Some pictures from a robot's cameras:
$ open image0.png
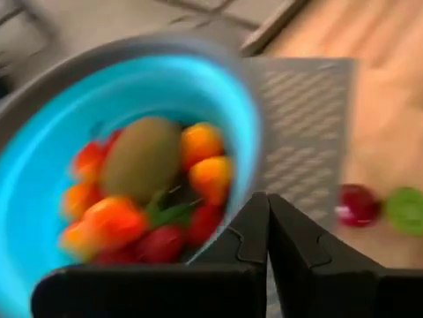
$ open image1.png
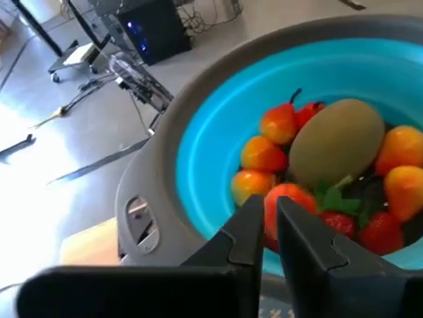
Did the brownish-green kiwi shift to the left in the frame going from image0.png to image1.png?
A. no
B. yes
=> A
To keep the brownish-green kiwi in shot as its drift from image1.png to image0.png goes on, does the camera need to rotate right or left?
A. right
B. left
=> B
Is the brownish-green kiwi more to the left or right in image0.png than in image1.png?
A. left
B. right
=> A
